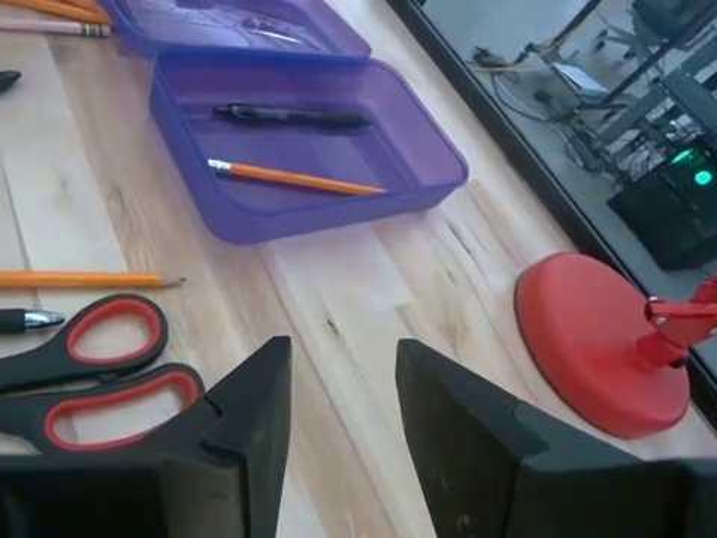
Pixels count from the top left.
If the camera were rotated 180 degrees about its viewing axis, would the black pen at (244, 112) appear to the left of the gripper? No
Would the black pen at (244, 112) have to move rightward in the picture to reach its centre? Yes
